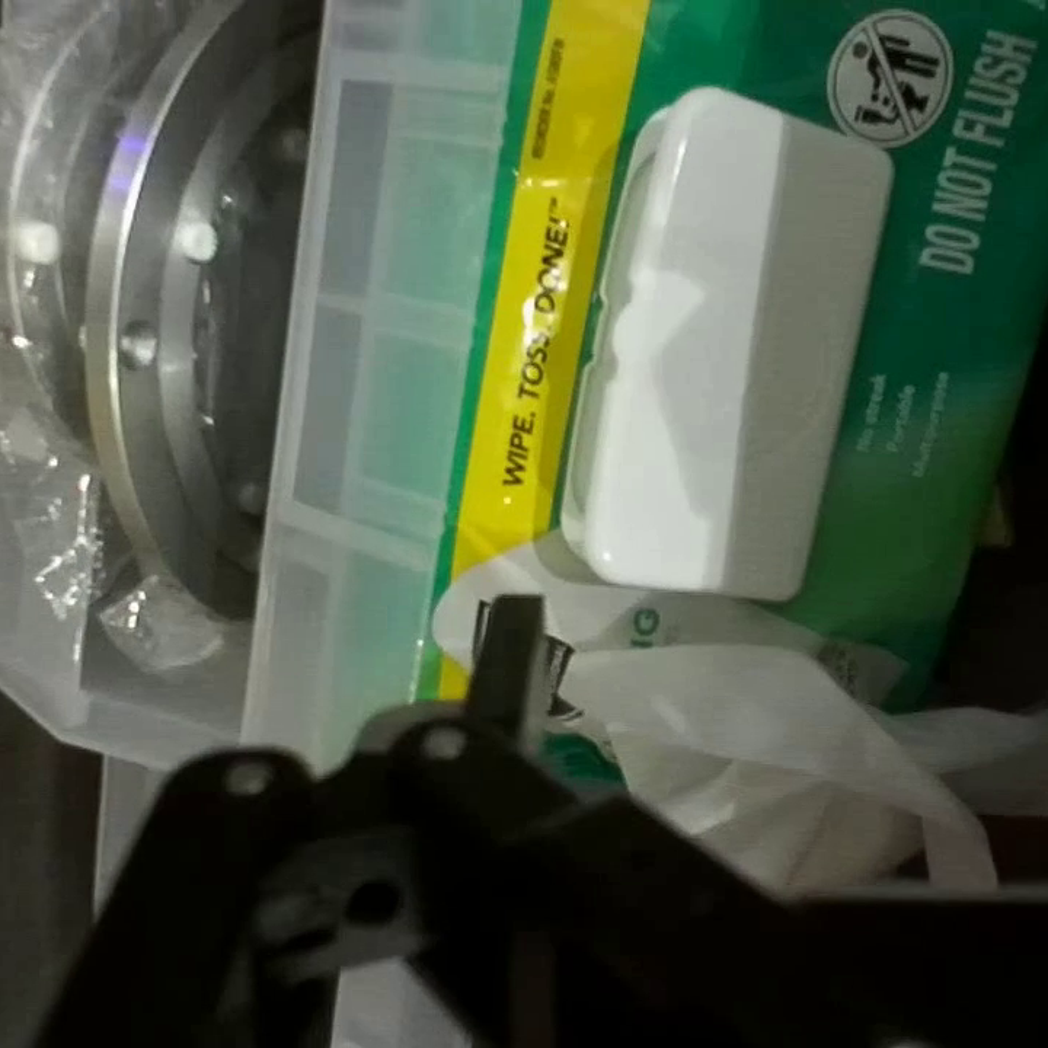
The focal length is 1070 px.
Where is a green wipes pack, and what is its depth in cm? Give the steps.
Location: (951, 85)
Opposite edges: (480, 304), (1021, 387)
Apparent size = sqrt((1021 - 480)**2 + (387 - 304)**2) = 547 px
Real size ~ 13.2 cm
Depth = focal length * real size / apparent size = 1070 * 13.2 / 547 = 25.8 cm
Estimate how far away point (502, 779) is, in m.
0.108
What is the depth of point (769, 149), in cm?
23.0
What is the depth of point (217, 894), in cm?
9.0
